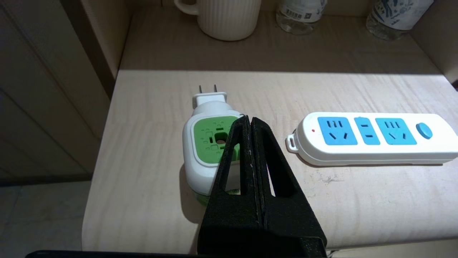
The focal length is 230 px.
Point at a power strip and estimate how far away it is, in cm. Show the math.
Pixel: (336, 139)
Endpoints: (371, 113), (371, 164)
Size in the image = 164 - 113 = 51 px
Actual size: about 5.5 cm
Depth = focal length * actual size / size in the image = 230 * 5.5 / 51 = 24.8 cm
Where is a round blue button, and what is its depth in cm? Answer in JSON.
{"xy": [423, 129], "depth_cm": 24.2}
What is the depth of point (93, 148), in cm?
78.2
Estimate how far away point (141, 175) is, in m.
0.215
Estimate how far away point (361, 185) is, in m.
0.235
